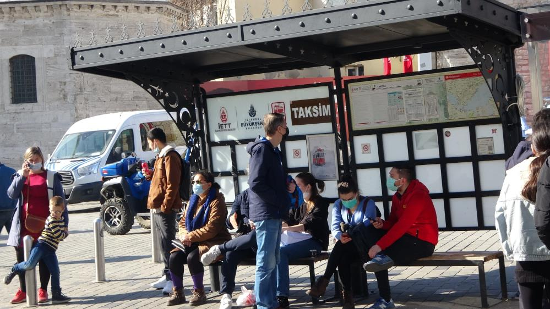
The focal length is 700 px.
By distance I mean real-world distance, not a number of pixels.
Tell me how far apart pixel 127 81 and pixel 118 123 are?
11990 millimetres

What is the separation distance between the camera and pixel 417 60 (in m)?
22.8

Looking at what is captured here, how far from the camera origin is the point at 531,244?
4.36 metres

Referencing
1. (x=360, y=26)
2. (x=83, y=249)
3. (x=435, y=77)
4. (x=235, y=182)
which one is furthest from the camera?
(x=83, y=249)

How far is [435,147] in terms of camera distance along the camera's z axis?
7.56 metres

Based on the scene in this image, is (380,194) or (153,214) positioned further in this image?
(153,214)

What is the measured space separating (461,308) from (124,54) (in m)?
4.37

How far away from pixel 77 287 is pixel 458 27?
566 centimetres

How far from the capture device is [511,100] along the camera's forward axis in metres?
6.74

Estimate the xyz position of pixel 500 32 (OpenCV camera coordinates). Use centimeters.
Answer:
(214, -116, 666)

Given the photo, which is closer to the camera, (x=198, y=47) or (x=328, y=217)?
(x=198, y=47)

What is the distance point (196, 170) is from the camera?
8.68 metres

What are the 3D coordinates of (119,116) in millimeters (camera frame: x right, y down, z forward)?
(-4045, -983, 18250)

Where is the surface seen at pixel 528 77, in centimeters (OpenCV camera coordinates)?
(494, -150, 1366)

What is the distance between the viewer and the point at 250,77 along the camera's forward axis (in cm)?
2872

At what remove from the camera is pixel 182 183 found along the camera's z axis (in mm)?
7969

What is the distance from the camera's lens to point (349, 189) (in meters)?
6.77

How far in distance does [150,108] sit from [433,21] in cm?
2584

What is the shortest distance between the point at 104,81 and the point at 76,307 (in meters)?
23.4

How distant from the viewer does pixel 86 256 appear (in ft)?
38.0

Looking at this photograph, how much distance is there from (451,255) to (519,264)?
2.22 meters

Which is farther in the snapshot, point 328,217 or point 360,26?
point 328,217

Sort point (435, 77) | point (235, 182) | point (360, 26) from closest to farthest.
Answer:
1. point (360, 26)
2. point (435, 77)
3. point (235, 182)
